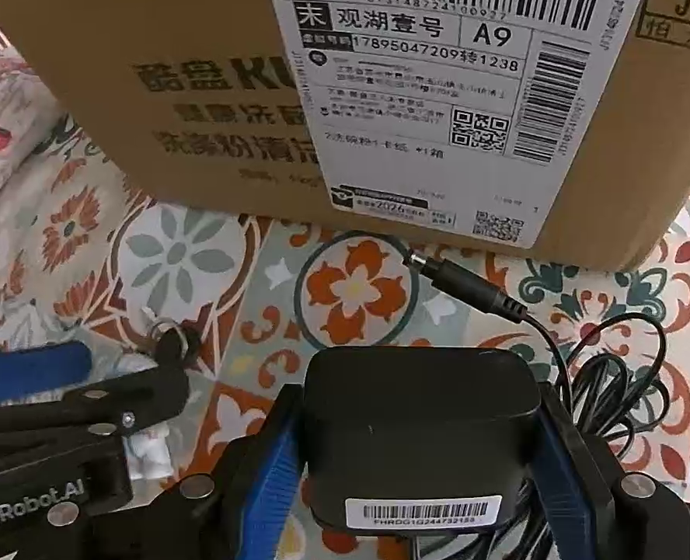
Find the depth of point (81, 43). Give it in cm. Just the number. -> 12.4
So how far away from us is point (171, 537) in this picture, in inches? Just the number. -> 2.5
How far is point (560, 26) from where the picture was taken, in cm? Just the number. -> 7.6
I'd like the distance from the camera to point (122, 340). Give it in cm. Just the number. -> 21.3
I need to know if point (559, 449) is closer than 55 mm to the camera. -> no
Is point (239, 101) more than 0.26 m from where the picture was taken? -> no
